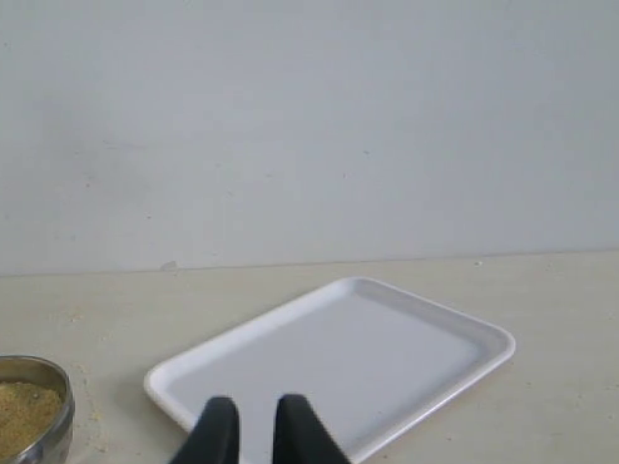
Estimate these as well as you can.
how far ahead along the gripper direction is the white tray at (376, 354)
36.1 centimeters.

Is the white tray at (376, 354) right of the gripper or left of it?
Right.

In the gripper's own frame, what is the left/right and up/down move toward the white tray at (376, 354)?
Right by 10.2 centimeters; down by 17.2 centimeters.

